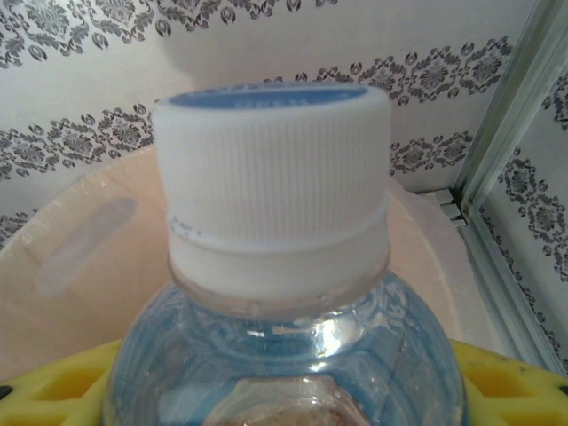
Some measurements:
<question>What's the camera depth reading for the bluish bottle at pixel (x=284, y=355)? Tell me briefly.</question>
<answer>I'd say 2.8 inches.</answer>
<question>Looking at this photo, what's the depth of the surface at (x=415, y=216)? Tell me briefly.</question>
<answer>It's about 7.4 inches away.</answer>
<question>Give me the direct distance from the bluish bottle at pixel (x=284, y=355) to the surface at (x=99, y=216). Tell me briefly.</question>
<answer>9.1 inches</answer>
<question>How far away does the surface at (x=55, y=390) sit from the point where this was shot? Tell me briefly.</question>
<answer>Looks like 2.5 inches.</answer>
